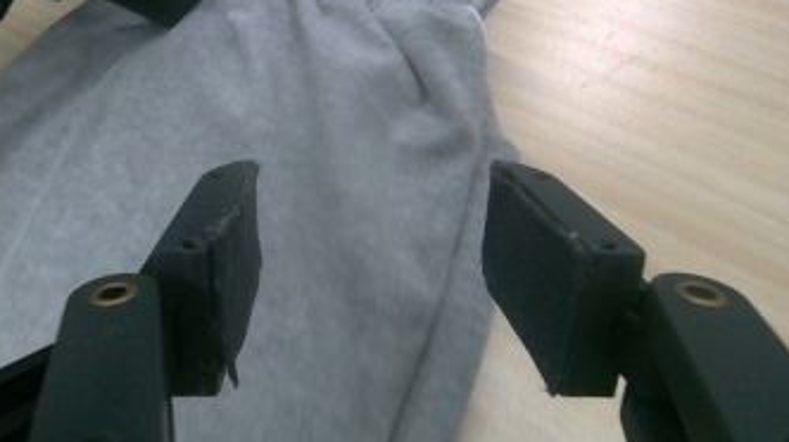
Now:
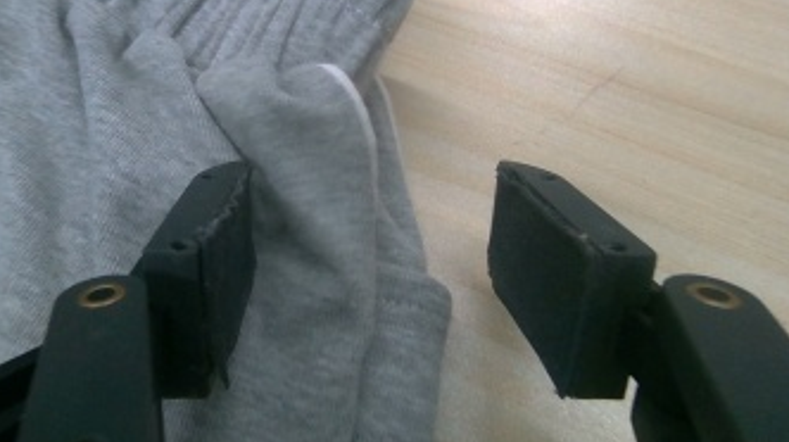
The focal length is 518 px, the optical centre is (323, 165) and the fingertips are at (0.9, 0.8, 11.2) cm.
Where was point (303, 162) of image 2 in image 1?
[447, 53]
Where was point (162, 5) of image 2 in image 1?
out of view
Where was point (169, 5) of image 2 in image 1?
out of view
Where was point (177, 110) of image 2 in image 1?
[361, 25]
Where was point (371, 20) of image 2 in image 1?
out of view
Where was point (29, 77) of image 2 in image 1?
[260, 11]
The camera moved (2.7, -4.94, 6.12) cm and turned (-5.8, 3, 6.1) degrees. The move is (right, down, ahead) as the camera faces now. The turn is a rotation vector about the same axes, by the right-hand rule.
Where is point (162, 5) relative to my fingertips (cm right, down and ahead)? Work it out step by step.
Match in image 1: out of view, so can't triangulate
Depth ≈ 12.7 cm
Right of the camera = (x - centre x) * depth / focal length = (162 - 323) * 12.7 / 518 = -3.9 cm
Down from the camera = (y - centre y) * depth / focal length = (5 - 165) * 12.7 / 518 = -3.9 cm
From the fingertips = (right, down, depth) - fingertips = (-3.9, -3.9, 12.7) - (0.9, 0.8, 11.2) = (-4.8, -4.7, 1.5) cm
Between the fingers? no
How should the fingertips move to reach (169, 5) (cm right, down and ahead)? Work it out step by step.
Match in image 1: out of view, so can't triangulate
Depth ≈ 12.7 cm
Right of the camera = (x - centre x) * depth / focal length = (169 - 323) * 12.7 / 518 = -3.8 cm
Down from the camera = (y - centre y) * depth / focal length = (5 - 165) * 12.7 / 518 = -3.9 cm
From the fingertips = (right, down, depth) - fingertips = (-3.8, -3.9, 12.7) - (0.9, 0.8, 11.2) = (-4.7, -4.7, 1.5) cm
Between the fingers? no
